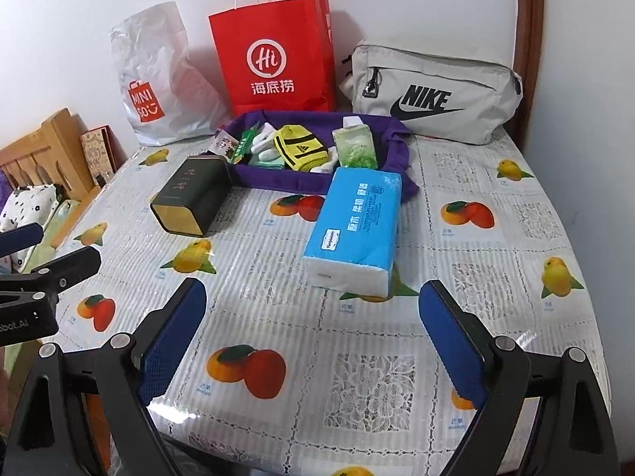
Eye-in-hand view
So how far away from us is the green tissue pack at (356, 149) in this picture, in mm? 431
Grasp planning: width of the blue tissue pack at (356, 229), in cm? 8.8
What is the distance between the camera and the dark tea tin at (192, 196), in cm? 37.0
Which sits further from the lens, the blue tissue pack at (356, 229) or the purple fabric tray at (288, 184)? purple fabric tray
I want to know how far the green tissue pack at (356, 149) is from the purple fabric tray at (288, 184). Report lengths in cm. 11.7
